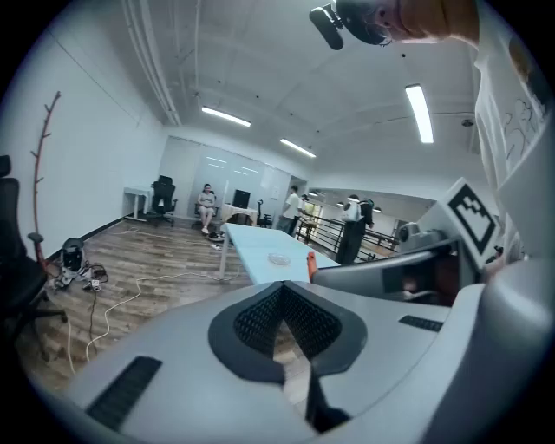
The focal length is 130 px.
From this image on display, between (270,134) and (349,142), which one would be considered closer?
(349,142)

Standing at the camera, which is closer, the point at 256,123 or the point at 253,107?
the point at 253,107

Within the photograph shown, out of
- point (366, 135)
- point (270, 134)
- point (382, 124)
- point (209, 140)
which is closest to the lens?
point (382, 124)

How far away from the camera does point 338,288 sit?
0.304 feet

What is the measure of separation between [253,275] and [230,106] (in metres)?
4.00

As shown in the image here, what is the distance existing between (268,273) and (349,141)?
404.8 cm

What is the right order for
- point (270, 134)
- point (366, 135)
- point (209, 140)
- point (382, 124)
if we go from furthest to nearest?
1. point (270, 134)
2. point (209, 140)
3. point (366, 135)
4. point (382, 124)

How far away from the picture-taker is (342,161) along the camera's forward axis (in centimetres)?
341.2

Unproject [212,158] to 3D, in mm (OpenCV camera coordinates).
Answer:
(-1874, -1752, 3246)

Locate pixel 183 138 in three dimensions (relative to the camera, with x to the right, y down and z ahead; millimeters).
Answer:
(-2630, -2273, 2791)

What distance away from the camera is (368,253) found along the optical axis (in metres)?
2.26

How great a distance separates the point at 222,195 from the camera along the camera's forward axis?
346.1 cm

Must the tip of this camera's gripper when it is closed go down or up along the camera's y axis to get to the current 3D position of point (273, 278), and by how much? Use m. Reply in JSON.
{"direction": "down", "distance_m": 0.269}

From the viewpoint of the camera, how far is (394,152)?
229.4 centimetres

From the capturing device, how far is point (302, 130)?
3.26 m

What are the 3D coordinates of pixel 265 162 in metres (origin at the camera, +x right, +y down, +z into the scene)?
(-0.412, -1.823, 3.902)

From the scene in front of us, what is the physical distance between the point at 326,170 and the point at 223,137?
328.5cm

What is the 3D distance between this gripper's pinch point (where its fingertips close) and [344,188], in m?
3.91

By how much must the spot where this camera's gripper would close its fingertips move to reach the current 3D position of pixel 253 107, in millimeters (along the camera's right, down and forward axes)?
(-644, -2913, 2551)

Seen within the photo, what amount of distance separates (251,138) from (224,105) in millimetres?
1237

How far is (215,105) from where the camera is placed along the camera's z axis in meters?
2.60

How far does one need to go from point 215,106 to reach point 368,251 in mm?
5028

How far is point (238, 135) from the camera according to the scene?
11.272ft

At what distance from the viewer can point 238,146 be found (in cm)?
348.8

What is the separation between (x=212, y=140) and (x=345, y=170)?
3891 mm

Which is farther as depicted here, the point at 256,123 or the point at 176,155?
the point at 256,123

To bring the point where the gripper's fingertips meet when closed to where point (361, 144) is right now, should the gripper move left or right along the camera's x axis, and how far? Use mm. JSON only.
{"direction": "right", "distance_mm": 2211}
